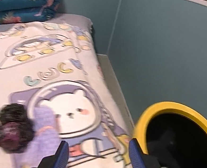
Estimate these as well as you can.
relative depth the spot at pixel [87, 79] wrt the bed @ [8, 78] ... 12 cm.
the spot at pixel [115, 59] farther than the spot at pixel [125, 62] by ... 26 cm.
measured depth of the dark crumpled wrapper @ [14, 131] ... 18 cm.
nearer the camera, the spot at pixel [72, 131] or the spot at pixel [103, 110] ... The spot at pixel [72, 131].
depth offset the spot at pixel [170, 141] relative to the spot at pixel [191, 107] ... -13 cm.
